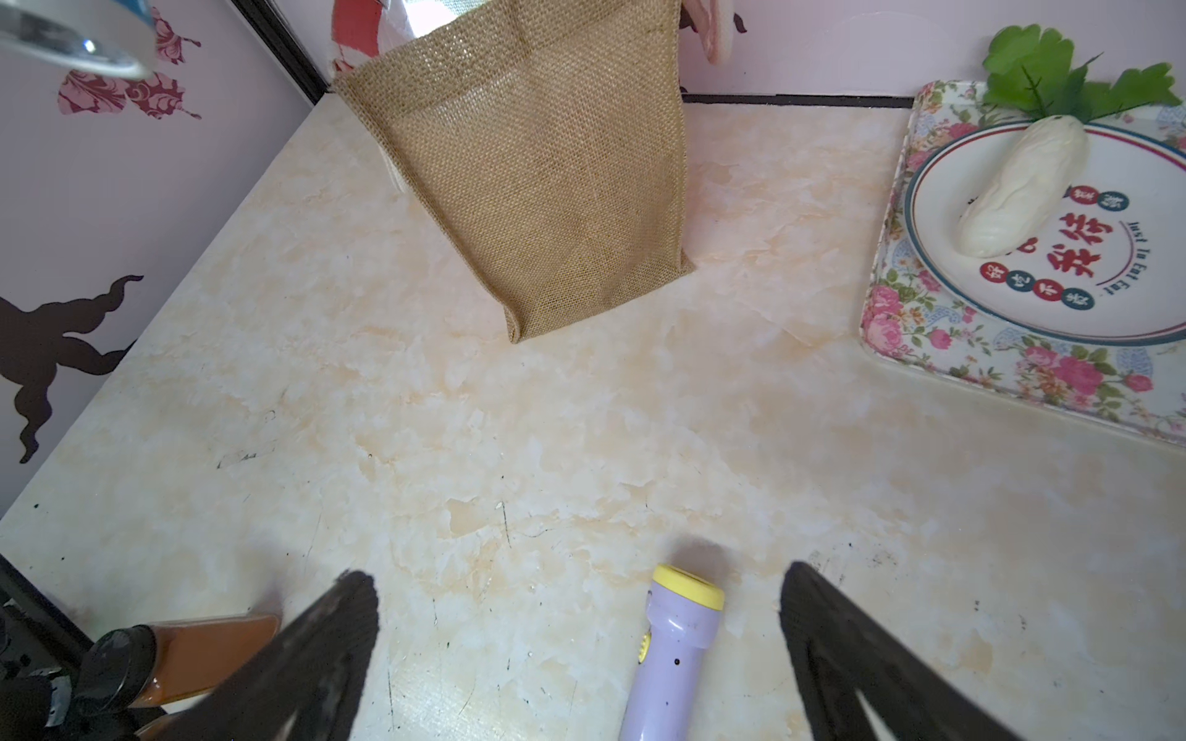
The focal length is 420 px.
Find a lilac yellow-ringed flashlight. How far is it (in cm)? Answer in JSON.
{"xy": [673, 641], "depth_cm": 25.3}
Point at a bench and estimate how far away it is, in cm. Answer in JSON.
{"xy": [448, 448], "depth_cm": 38.3}
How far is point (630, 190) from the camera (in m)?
0.30
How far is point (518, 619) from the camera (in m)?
0.31
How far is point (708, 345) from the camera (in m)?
0.37
